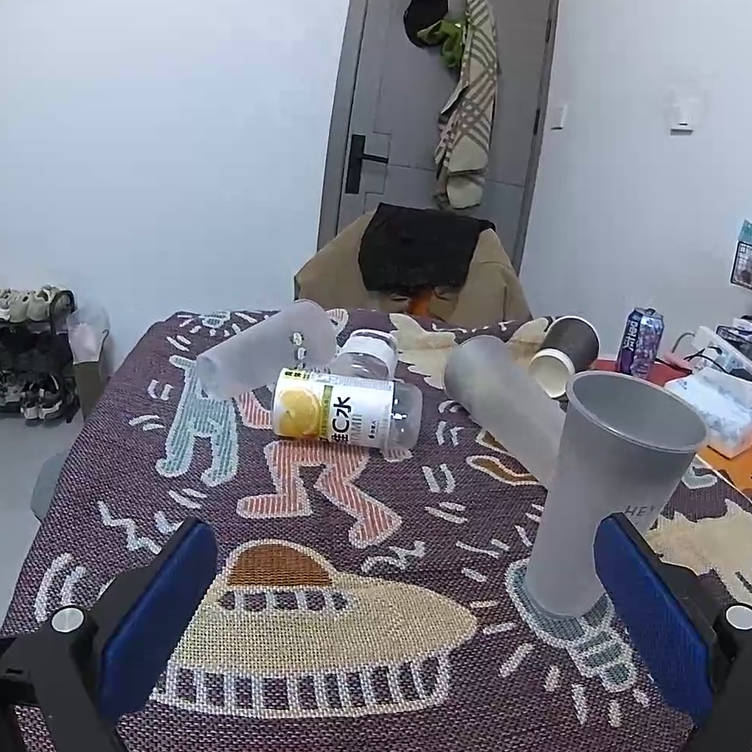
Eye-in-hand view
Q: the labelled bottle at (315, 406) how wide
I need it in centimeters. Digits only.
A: 6.0
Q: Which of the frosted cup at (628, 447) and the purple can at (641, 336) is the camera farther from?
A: purple can
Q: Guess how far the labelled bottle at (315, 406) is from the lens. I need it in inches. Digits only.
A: 16.1
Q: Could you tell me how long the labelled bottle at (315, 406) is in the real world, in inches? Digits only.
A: 5.2
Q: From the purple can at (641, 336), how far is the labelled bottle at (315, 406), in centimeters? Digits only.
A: 55.1
